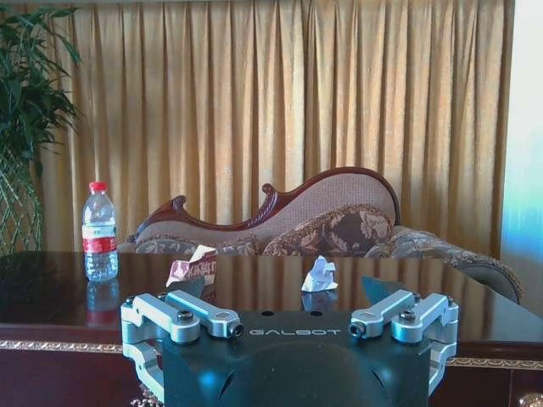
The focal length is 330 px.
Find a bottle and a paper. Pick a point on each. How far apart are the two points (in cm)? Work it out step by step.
Bottle: at (98, 211), depth ~ 67.9 cm
Paper: at (319, 279), depth ~ 62.4 cm
Difference across the image ~ 46.2 cm
Depth difference = 67.9 - 62.4 = 5.5 cm
Straight-line distance = sqrt(difference across the image**2 + depth difference**2) = sqrt(46.2**2 + 5.5**2) = 46.5 cm
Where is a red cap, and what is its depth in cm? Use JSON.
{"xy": [97, 186], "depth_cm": 68.0}
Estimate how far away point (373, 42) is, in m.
2.495
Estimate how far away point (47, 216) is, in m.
2.689
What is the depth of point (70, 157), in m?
2.656
